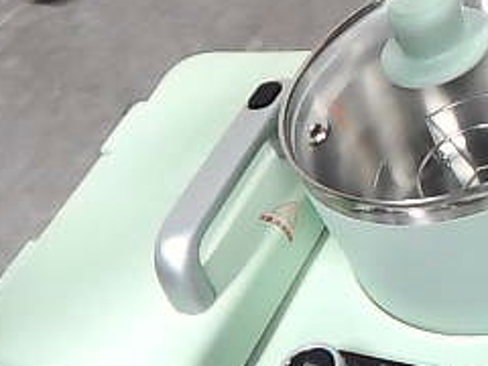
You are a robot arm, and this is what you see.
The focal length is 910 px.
Q1. Were the lid knob exchanged with an item placed at the very middle of the picture, in which direction, right or left, would the lid knob be carried?
A1. left

Q2. If the lid knob were pushed directly toward the centre of the photo, which way would it move in the image, right or left?
A2. left

